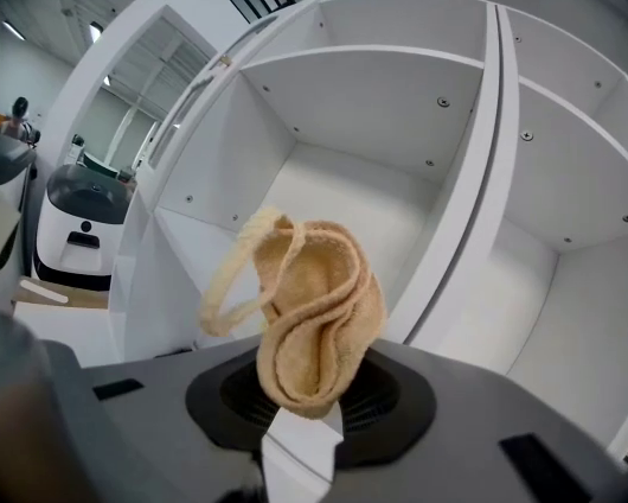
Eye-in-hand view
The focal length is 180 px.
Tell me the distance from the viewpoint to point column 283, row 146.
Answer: Roughly 429 mm.
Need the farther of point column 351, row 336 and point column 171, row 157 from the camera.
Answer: Point column 171, row 157 lies farther out.
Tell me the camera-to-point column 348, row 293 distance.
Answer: Somewhere near 90 mm.
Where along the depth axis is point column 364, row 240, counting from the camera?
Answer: The depth is 347 mm.
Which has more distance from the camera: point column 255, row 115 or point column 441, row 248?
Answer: The farther one is point column 255, row 115.
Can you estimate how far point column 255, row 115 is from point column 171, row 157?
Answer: Best guess: 196 mm.
